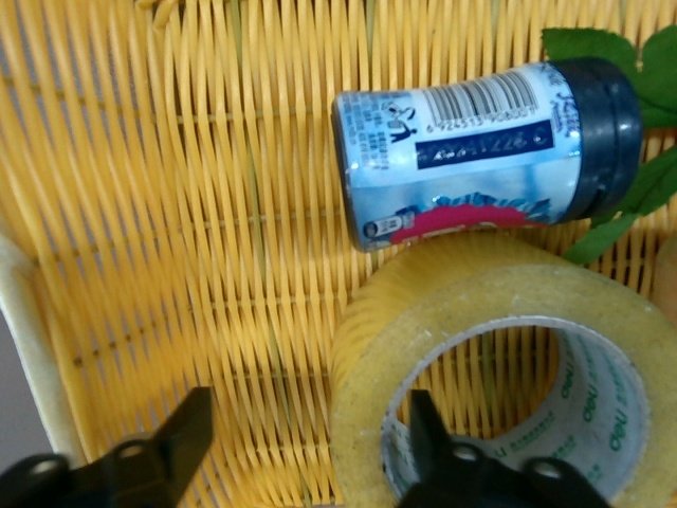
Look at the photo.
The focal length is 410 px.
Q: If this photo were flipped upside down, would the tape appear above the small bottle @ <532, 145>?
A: Yes.
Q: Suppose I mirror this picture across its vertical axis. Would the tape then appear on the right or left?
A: Left.
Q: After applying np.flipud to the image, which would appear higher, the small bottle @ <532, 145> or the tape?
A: The tape.
